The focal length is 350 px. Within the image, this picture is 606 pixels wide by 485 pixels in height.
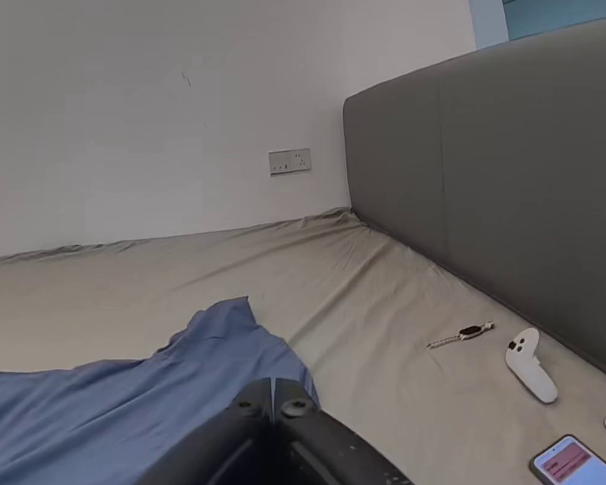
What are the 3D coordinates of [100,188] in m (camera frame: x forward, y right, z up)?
(1.302, -0.862, 0.227)

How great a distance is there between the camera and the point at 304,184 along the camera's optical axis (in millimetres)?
1487

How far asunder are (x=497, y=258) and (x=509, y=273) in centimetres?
4.2

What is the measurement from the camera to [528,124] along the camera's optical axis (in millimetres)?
477

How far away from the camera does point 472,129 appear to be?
0.623m

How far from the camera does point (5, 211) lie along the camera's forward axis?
1211mm

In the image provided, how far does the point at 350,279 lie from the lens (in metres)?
0.839

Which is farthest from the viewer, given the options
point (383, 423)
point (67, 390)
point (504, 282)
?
point (504, 282)

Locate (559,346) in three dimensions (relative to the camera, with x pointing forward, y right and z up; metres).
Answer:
(0.467, 0.434, -0.177)

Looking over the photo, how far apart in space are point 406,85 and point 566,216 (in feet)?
1.871

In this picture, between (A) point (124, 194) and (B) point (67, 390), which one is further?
(A) point (124, 194)

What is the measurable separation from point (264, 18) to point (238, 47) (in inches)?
6.85

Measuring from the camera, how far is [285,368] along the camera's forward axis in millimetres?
521

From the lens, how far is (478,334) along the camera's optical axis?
1.814ft

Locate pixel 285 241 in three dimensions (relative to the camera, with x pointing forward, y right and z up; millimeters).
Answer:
(1205, -62, 2)

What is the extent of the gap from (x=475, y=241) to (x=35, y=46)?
1.810 m

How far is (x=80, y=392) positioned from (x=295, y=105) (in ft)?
4.222

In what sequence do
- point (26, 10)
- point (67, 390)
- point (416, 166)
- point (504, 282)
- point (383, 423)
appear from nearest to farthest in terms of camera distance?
1. point (383, 423)
2. point (67, 390)
3. point (504, 282)
4. point (416, 166)
5. point (26, 10)

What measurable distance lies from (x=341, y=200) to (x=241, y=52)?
2.541ft

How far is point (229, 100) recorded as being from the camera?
132.5 cm

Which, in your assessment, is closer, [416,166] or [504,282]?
[504,282]

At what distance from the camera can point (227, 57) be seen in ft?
4.177

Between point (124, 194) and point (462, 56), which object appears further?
point (124, 194)
